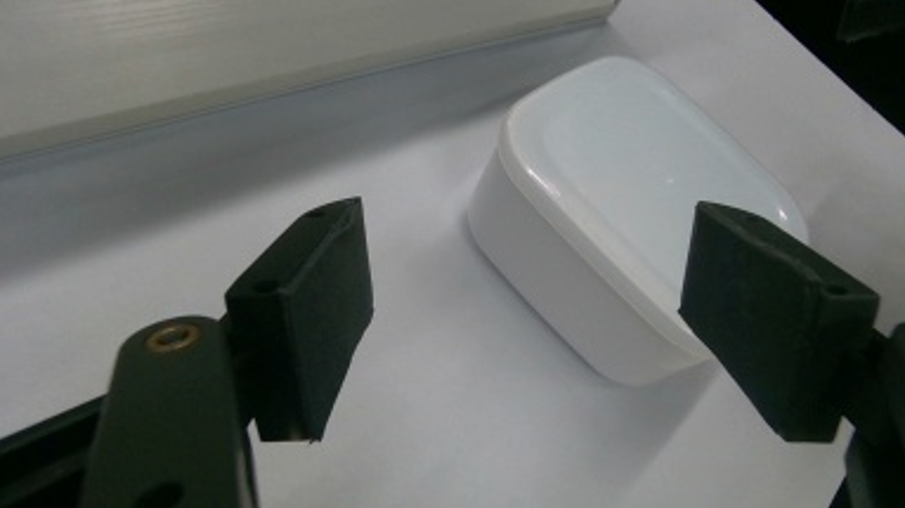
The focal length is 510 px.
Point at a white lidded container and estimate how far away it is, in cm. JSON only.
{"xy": [636, 209], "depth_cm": 19.0}
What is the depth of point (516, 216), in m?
0.196
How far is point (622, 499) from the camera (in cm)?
20.0
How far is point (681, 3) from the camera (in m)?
0.444
